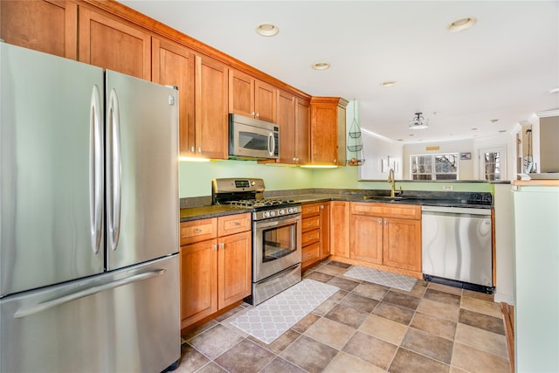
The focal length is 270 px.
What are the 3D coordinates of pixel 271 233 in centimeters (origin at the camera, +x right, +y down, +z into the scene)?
(-9, 49, 277)

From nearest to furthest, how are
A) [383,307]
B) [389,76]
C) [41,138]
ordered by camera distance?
[41,138] < [383,307] < [389,76]

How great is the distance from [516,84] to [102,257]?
4.78 m

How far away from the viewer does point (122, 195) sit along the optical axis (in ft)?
4.68

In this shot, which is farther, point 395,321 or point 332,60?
point 332,60

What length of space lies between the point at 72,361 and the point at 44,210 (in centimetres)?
72

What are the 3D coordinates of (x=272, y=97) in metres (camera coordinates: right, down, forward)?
(-0.08, -1.09, 3.28)

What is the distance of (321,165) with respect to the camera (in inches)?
159

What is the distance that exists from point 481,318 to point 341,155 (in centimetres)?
257

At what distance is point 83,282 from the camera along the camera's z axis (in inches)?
51.2

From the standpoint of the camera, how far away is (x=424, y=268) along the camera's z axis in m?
3.19

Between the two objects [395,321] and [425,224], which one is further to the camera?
[425,224]

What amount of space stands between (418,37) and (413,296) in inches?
96.5

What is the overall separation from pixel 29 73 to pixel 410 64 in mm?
3041

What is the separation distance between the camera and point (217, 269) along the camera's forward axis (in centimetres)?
226

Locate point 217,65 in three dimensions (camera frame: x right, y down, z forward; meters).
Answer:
(-0.60, -1.18, 2.60)

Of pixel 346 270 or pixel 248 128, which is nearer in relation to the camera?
pixel 248 128

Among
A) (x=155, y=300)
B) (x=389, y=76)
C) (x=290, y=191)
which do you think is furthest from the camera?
(x=290, y=191)

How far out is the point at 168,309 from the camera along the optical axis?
5.49ft

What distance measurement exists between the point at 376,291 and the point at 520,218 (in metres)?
1.77

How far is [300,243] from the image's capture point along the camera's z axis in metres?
3.17

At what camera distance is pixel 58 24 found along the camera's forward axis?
1.62 m

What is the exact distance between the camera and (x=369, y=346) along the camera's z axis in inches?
77.4
